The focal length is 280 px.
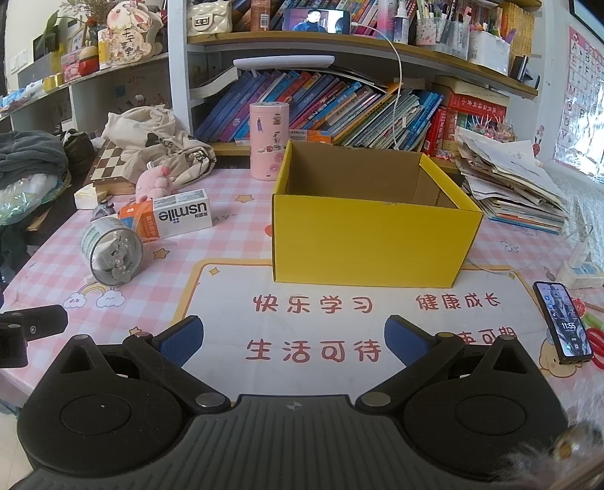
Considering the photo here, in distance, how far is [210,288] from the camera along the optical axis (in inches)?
13.09

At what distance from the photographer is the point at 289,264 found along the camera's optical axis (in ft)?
1.071

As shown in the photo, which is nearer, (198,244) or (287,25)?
(198,244)

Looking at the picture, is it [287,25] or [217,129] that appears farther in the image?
[217,129]

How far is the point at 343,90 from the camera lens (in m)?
0.602

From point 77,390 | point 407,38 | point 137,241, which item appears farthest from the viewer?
point 407,38

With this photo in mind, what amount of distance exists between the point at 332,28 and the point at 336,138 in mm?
285

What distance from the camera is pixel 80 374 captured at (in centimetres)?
5.3

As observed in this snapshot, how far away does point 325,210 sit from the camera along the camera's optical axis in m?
0.280

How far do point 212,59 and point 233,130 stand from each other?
0.304 metres

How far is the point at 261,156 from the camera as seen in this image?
1.832 ft

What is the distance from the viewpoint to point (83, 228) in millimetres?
437

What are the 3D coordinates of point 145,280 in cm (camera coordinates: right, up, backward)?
(-19.4, -3.9, -33.7)

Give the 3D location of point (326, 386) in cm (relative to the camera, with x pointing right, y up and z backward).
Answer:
(3.1, -12.4, -23.6)

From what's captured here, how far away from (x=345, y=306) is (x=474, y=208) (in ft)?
0.640

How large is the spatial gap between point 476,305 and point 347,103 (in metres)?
0.551

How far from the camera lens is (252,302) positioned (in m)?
0.318

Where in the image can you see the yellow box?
[373, 241]
